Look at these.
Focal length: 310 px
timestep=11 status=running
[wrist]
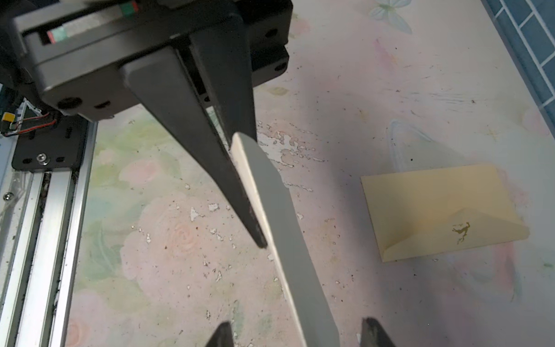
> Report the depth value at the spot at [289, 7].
Looks like 0.137 m.
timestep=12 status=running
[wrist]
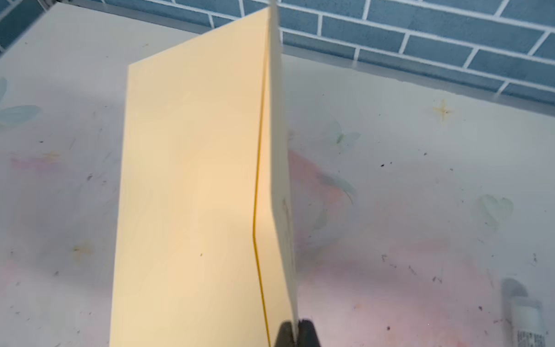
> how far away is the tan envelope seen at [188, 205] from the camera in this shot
About 0.165 m from the camera.
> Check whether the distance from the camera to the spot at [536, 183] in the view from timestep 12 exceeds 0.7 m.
No
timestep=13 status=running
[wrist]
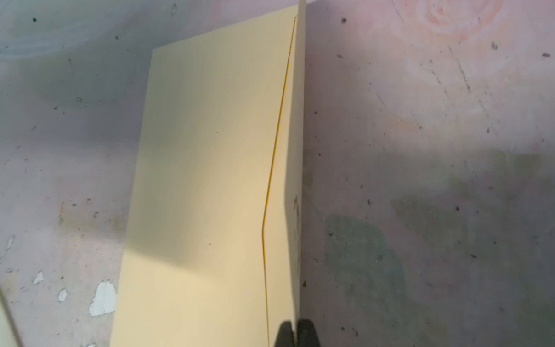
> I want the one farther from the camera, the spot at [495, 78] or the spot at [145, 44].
The spot at [145, 44] sits farther back.
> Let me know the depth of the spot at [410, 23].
Depth: 0.155 m.
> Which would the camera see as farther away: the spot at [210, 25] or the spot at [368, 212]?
I'd go with the spot at [210, 25].
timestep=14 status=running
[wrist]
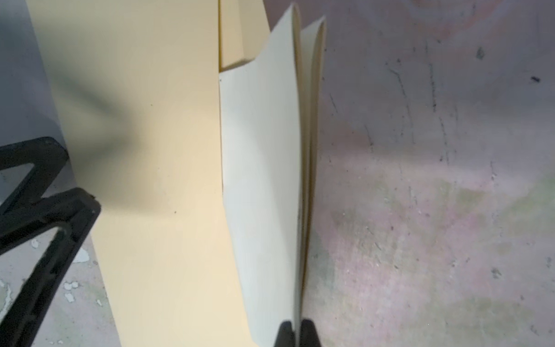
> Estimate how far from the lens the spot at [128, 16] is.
That's 0.143 m.
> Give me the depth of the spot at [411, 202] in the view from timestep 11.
It's about 0.426 m away.
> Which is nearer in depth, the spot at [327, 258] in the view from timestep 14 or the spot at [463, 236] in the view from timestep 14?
The spot at [463, 236] in the view from timestep 14 is closest.
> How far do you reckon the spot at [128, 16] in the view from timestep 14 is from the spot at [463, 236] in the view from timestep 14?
Straight line: 0.176 m.
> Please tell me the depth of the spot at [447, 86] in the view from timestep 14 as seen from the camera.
I'd estimate 0.115 m.
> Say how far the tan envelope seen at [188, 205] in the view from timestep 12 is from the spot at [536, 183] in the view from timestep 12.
Approximately 0.407 m.
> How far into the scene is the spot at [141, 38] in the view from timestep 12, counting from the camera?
0.498 m or so.
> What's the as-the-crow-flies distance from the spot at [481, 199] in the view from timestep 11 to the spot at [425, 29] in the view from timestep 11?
Around 0.321 m.
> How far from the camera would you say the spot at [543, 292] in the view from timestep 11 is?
Looks like 0.396 m.
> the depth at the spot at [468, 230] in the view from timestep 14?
I'd estimate 0.130 m.
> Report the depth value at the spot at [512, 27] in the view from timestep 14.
It's about 0.103 m away.
